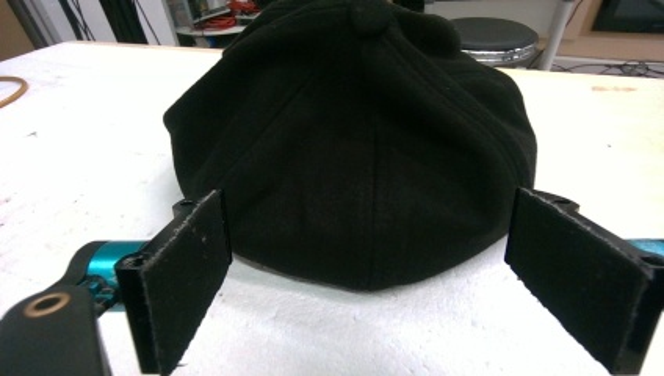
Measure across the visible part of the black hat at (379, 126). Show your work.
Real size ≈ 16.5 cm
Endpoints: (252, 259), (458, 44)
Size in the image = √((458 - 252)² + (259 - 44)²) = 298 px
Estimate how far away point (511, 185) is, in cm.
16.1
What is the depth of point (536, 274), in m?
0.088
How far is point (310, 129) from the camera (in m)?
0.168
